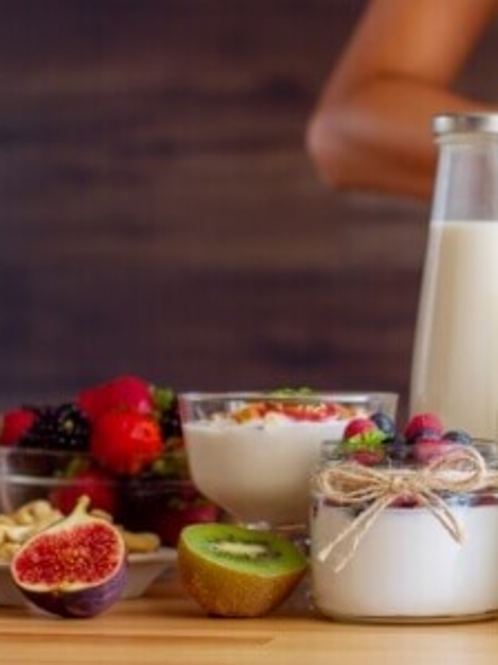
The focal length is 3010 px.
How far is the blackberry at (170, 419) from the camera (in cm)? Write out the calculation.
Edge pixels: (173, 395), (178, 438)
True span: about 2.3 cm
Apparent span = sqrt((178 - 173)^2 + (438 - 395)^2) = 43 px
Depth = focal length * true span / apparent span = 3010 * 2.3 / 43 = 161.0 cm
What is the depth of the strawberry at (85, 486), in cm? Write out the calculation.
Edge pixels: (50, 494), (116, 494)
True span: about 3.5 cm
Apparent span = 116 - 50 = 66 px
Depth = focal length * true span / apparent span = 3010 * 3.5 / 66 = 159.6 cm
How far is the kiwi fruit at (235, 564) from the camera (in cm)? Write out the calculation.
Edge pixels: (177, 568), (307, 568)
True span: about 6.1 cm
Apparent span = 307 - 177 = 130 px
Depth = focal length * true span / apparent span = 3010 * 6.1 / 130 = 141.2 cm
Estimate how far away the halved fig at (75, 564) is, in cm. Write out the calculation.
Edge pixels: (28, 603), (121, 531)
True span: about 5.6 cm
Apparent span = sqrt((121 - 28)^2 + (603 - 531)^2) = 118 px
Depth = focal length * true span / apparent span = 3010 * 5.6 / 118 = 142.8 cm
